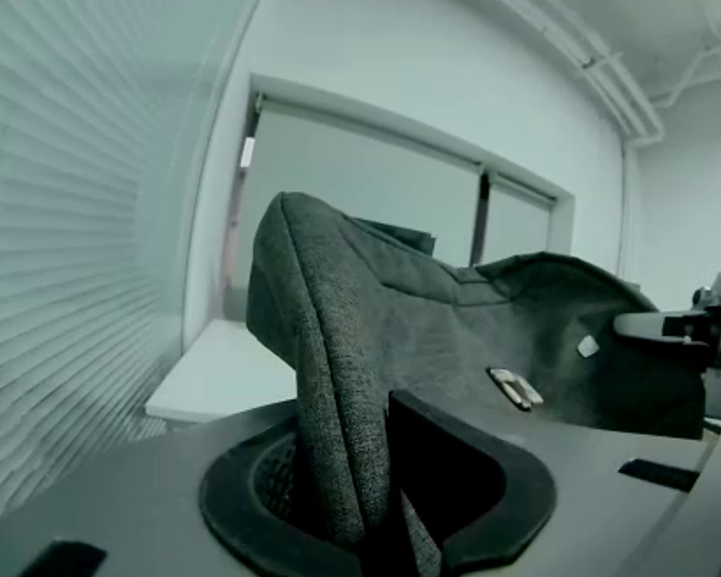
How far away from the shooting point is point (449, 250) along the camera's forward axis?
1.446 metres

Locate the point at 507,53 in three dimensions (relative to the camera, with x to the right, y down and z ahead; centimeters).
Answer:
(95.4, -148.6, 119.0)

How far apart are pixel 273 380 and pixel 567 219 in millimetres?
2155

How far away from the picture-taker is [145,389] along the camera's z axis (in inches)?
19.27

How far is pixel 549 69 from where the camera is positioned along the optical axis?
1.323 meters

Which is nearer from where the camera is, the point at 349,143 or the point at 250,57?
the point at 250,57

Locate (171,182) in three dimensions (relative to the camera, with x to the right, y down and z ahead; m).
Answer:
(-0.445, -0.240, 0.514)

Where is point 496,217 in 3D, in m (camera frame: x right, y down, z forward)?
(0.889, -0.452, 1.572)

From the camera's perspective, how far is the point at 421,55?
102.8 centimetres

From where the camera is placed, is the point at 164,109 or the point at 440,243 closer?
the point at 164,109

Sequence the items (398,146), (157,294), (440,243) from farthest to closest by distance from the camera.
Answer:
(440,243) → (398,146) → (157,294)

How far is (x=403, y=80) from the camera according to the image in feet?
3.355

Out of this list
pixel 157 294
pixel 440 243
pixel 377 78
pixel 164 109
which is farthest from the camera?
pixel 440 243

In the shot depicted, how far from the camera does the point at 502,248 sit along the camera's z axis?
1.629m

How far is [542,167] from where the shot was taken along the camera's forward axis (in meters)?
1.402

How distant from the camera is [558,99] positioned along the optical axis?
139.0 centimetres

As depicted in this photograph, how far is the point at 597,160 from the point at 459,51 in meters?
1.585

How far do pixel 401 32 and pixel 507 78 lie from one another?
0.747m

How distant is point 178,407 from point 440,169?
1.491m

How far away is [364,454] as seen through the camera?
0.260ft

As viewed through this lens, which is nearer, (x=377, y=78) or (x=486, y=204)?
(x=377, y=78)

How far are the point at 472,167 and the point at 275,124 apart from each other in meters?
1.117

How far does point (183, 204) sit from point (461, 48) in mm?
1606
